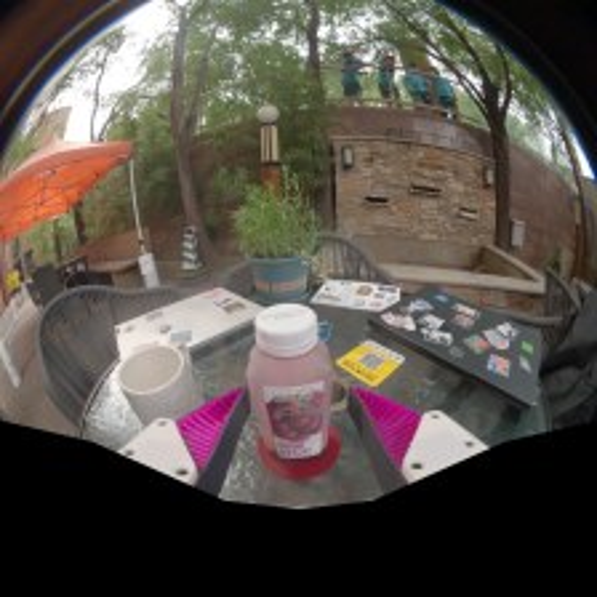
Q: From where the camera is, is the book at pixel (187, 321) the more distant one compared to the white cup at pixel (155, 379)? Answer in JSON.
A: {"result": true}
Q: Is it the case that the yellow card at pixel (371, 361) is closer to the camera than the potted plant at pixel (278, 246)? Answer in JSON.
A: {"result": true}
Q: depth check: the spot at (441, 361) beyond the spot at (361, 118)? Answer in JSON.
A: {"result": false}
Q: Range to the spot at (427, 233)? (Unit: cm) A rough figure will do. Answer in JSON.
A: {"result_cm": 277}
